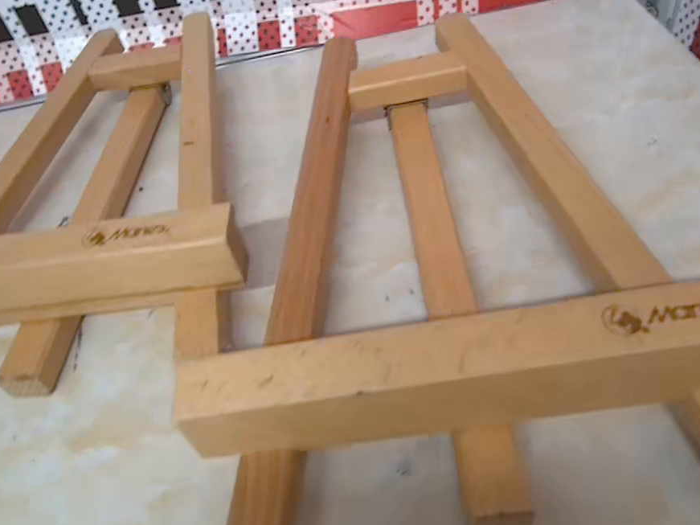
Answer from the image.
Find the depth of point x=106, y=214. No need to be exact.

0.29m.

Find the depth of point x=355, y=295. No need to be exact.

0.24m.

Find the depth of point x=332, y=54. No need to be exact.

0.32m.

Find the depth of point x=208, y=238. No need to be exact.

0.21m.

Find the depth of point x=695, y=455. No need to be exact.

0.18m.

